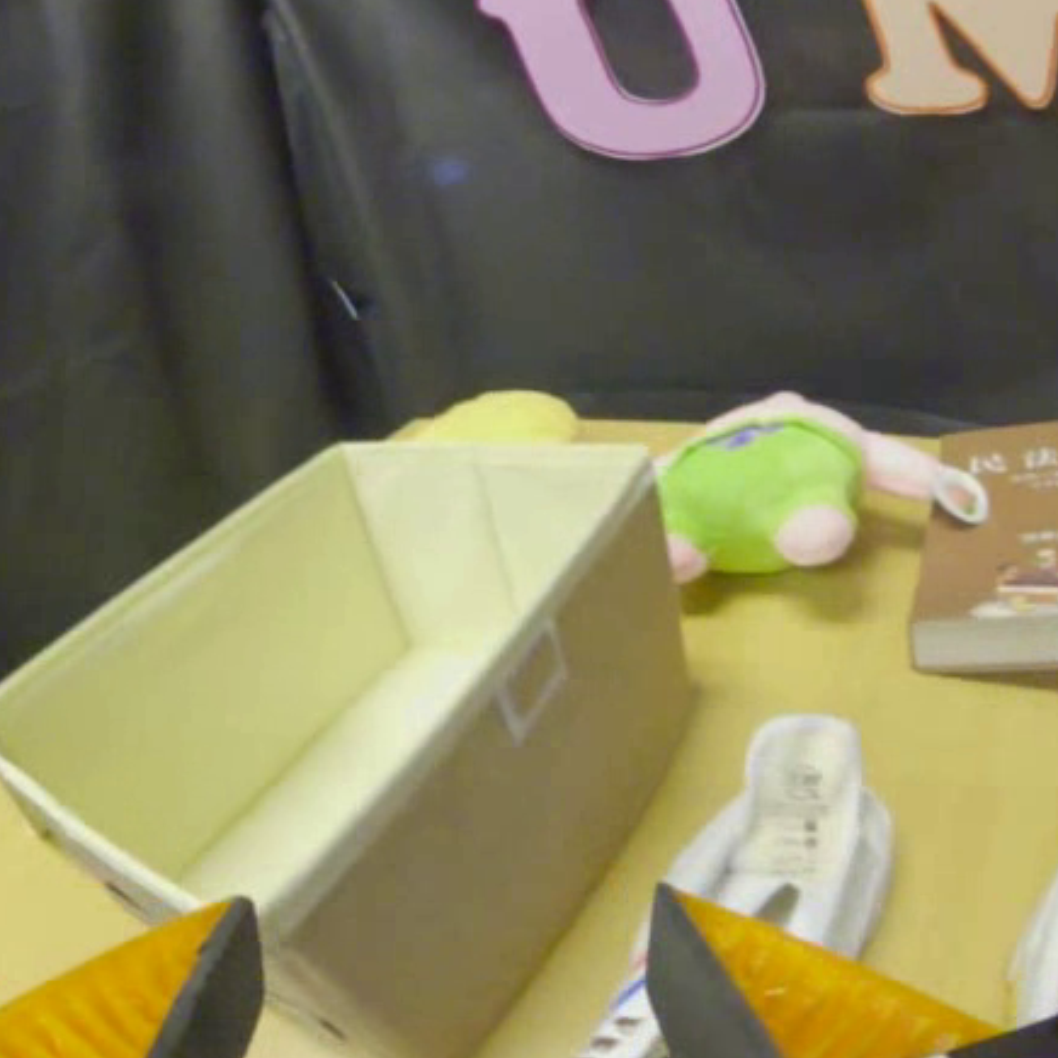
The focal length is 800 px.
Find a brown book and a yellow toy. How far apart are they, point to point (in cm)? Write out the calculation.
Brown book: at (1049, 549), depth: about 36.8 cm
Yellow toy: at (488, 418), depth: about 64.8 cm
Offset across the image: about 34.7 cm
Depth offset = 64.8 - 36.8 = 28.0 cm
Straight-line distance = sqrt(offset across the image^2 + depth offset^2) = sqrt(34.7^2 + 28.0^2) = 44.6 cm
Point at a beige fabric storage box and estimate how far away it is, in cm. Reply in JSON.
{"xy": [435, 743], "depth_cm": 21.7}
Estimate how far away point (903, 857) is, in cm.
30.0
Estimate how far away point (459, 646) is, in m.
0.475
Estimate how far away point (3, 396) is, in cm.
71.8
